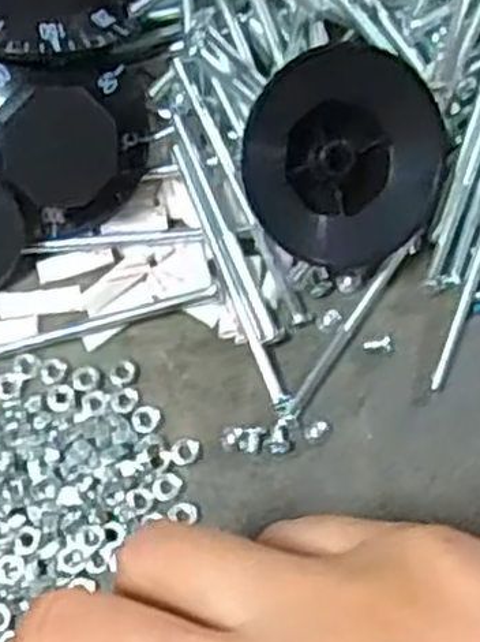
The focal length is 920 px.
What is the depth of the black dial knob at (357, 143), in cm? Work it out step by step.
Edge pixels: (348, 40), (347, 275)
Actual span ≈ 5.6 cm
Span in the image = √((348 − 347)² + (275 − 40)²) = 235 px
Distance = focal length × actual span / span in the image = 920 × 5.6 / 235 = 21.9 cm
